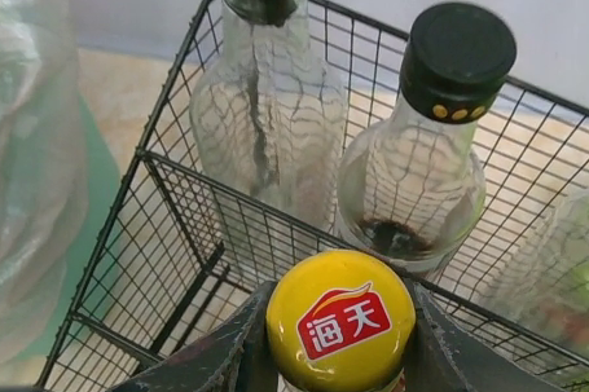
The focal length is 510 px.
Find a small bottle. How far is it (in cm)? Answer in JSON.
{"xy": [339, 311], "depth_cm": 10.8}
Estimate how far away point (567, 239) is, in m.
0.185
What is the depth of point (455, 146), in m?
0.172
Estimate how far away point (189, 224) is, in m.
0.296
